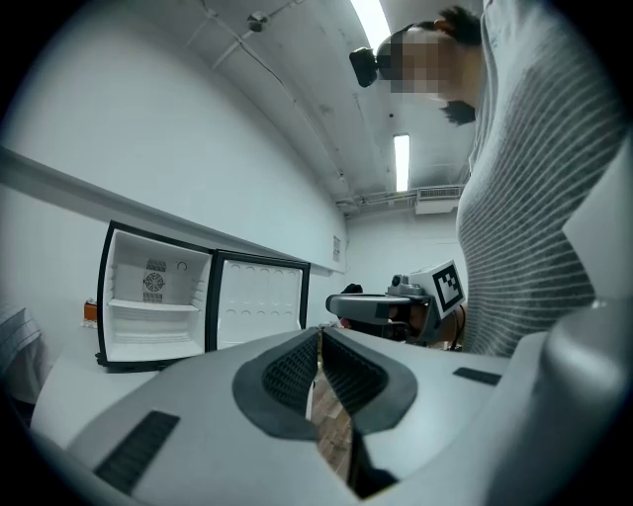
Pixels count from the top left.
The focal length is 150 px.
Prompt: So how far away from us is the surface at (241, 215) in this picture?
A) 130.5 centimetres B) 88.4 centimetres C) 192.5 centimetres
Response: A)

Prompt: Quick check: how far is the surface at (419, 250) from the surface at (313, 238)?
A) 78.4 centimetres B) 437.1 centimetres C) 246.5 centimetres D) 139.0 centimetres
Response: C)

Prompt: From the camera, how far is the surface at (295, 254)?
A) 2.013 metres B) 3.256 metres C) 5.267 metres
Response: A)

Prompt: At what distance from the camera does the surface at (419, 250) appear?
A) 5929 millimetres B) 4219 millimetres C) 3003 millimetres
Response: C)

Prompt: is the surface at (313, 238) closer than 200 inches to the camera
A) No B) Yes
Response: B)

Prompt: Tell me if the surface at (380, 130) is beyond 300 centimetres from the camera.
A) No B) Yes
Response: A)

